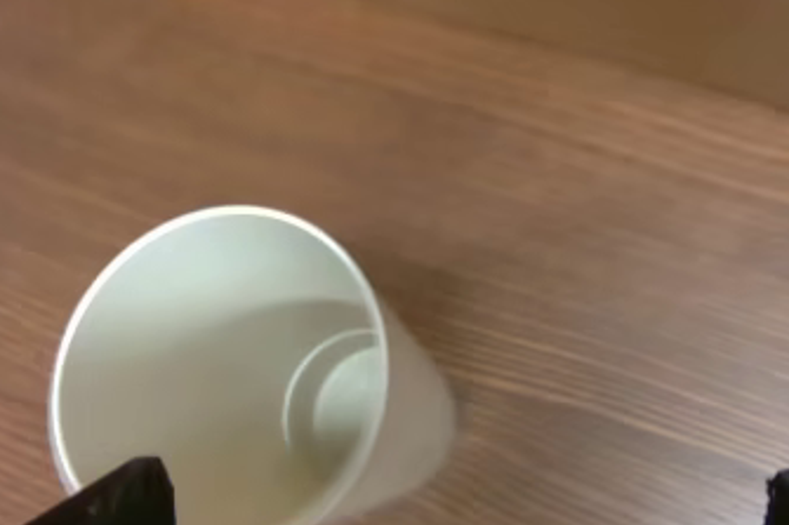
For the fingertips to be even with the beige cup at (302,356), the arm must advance 8.1 in.
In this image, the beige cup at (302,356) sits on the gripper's left.
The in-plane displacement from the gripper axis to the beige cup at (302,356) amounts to 3.0 in left and 5.0 in down.
